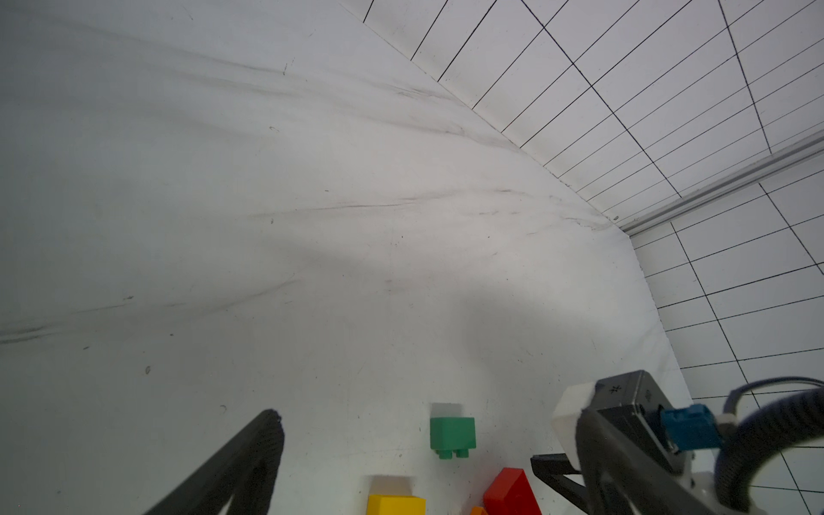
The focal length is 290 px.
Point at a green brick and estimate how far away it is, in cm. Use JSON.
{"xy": [450, 431], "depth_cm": 20.5}
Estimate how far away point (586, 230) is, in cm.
58.8
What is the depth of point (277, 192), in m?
0.21
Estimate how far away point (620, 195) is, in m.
0.69
